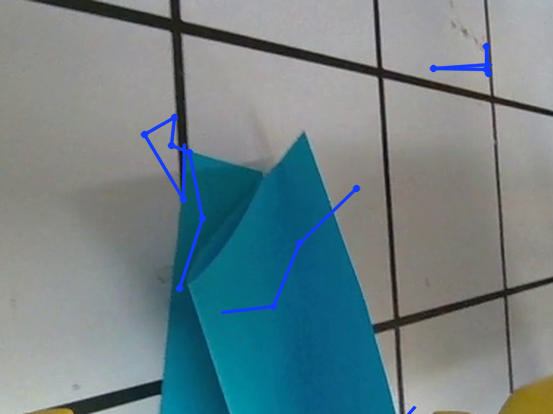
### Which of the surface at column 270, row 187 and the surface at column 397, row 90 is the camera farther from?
the surface at column 397, row 90

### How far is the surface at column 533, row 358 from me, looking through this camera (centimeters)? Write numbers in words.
thirty-three centimetres

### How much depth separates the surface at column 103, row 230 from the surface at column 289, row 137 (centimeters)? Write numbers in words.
five centimetres

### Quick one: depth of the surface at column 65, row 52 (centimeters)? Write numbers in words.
fourteen centimetres

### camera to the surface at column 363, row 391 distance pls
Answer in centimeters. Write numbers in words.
sixteen centimetres

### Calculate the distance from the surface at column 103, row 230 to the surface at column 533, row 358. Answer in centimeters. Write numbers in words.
twenty-seven centimetres

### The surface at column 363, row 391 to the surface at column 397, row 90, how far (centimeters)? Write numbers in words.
thirteen centimetres

